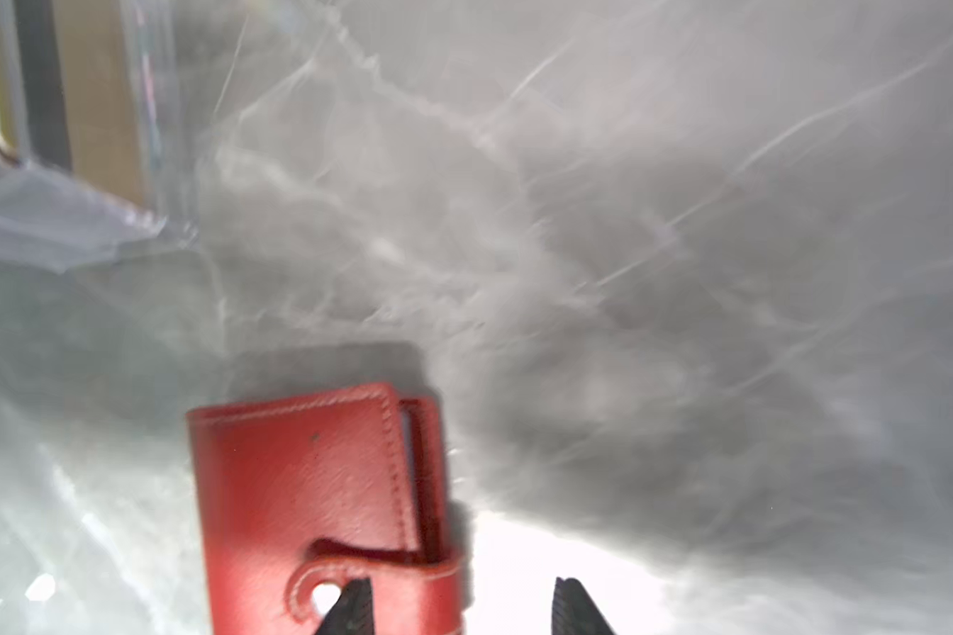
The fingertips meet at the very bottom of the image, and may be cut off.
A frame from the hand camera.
in my own camera frame should I move up or down so I'm pointing straight at the dark card at pixel (x=37, y=31)
up
Which way is the dark card at pixel (x=37, y=31), left or right of the gripper jaws?
left
what's the forward distance to the dark card at pixel (x=37, y=31) from the fingertips along the tool axis
I need it in inches. Number only.
2.3
